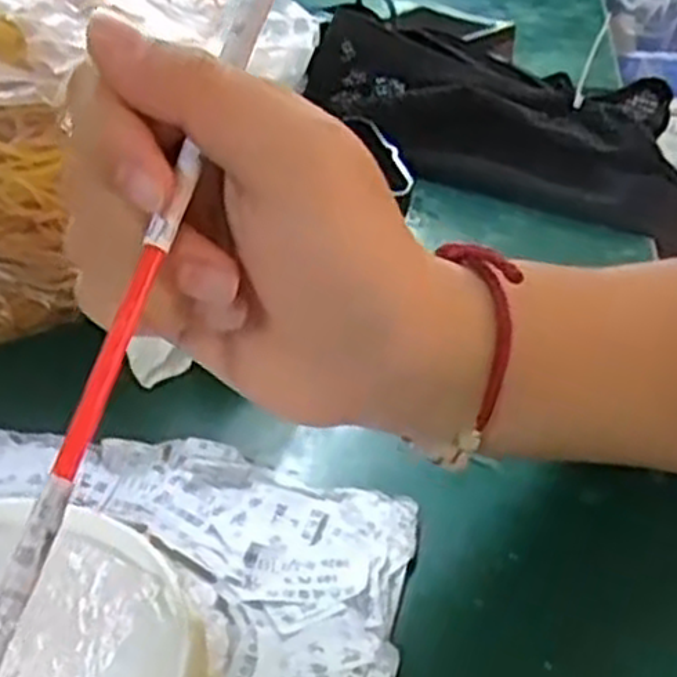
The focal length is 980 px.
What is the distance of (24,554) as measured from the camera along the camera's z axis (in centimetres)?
19.0

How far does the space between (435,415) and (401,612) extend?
0.06 metres

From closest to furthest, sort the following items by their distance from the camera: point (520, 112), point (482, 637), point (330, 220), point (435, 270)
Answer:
point (330, 220) < point (435, 270) < point (482, 637) < point (520, 112)

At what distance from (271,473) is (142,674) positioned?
0.314 ft

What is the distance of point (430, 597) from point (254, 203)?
136 mm

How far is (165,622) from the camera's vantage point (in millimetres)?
267

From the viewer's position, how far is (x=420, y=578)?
0.981 ft

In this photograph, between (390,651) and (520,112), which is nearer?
(390,651)

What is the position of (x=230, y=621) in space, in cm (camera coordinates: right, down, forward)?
(-3.1, 8.0, 28.1)

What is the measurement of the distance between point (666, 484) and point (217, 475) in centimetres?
14.8

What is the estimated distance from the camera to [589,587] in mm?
299

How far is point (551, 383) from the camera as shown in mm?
292

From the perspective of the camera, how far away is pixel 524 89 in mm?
570

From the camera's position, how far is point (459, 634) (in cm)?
28.3

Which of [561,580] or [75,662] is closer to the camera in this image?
[75,662]

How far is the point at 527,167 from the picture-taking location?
0.54 metres

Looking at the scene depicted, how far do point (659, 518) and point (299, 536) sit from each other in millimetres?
115

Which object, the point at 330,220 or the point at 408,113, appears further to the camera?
the point at 408,113

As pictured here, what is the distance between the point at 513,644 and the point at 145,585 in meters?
0.10

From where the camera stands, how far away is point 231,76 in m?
0.22

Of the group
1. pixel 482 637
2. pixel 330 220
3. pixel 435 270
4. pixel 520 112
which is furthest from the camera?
pixel 520 112

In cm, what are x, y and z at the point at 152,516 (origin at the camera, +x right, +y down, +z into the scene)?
(-6.0, 5.7, 31.8)

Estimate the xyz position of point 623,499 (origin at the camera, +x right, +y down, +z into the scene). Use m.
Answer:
(0.092, 0.052, 0.324)
